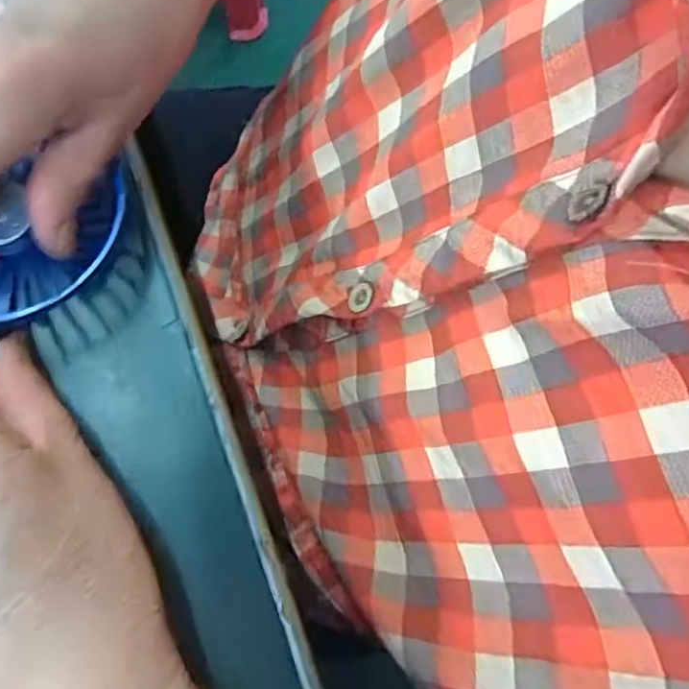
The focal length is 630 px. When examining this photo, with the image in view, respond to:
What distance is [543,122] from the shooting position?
0.661 ft

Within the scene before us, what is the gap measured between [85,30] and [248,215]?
0.178m

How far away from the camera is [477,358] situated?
224 millimetres

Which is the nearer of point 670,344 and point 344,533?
point 670,344

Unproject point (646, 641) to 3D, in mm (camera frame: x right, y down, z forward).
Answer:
(75, 76, 191)

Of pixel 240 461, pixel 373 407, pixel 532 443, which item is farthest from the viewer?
pixel 373 407

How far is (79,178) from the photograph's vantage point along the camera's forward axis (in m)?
0.192

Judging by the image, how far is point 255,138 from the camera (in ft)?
1.134

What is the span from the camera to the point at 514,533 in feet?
0.716

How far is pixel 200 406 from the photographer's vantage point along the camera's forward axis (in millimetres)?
252

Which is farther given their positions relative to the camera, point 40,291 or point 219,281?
point 219,281

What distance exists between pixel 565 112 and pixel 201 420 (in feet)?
0.547

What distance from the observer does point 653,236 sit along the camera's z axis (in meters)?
0.176

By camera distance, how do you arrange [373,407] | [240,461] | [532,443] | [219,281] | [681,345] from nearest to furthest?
[681,345] < [532,443] < [240,461] < [373,407] < [219,281]

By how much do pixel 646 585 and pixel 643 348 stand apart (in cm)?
6.1

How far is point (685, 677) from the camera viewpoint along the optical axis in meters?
0.184

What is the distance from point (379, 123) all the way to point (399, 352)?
0.093 meters

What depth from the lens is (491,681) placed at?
8.25 inches

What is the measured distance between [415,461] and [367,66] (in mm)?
153

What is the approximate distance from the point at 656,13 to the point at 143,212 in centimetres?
17.6

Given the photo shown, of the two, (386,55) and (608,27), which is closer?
(608,27)

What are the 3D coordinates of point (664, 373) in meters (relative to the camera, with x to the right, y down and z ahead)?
(0.077, 0.006, 0.178)

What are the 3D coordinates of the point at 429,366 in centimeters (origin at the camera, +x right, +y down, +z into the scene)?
(2.8, 0.6, 24.4)
